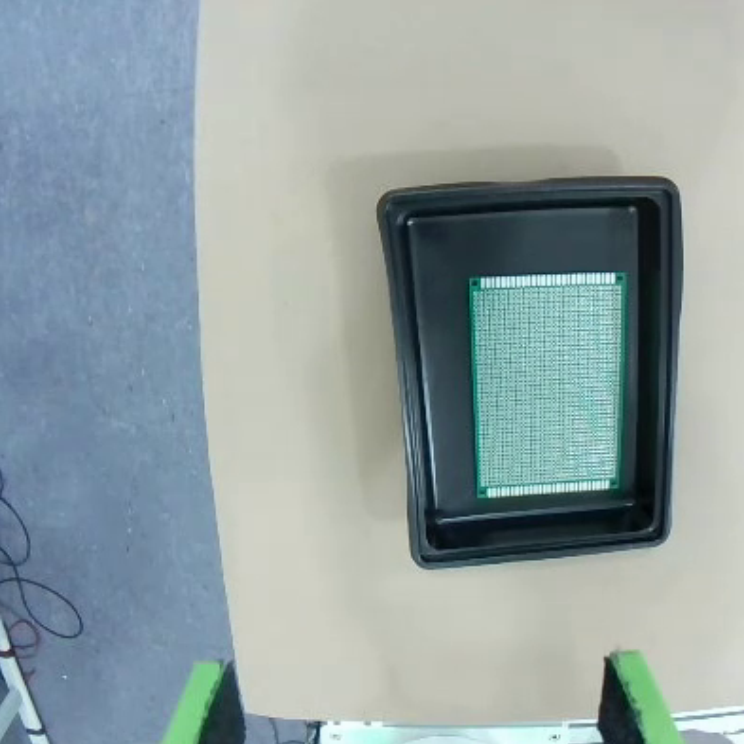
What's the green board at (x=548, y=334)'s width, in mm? 80 millimetres.
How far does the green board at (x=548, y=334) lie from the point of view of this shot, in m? 0.34 metres.
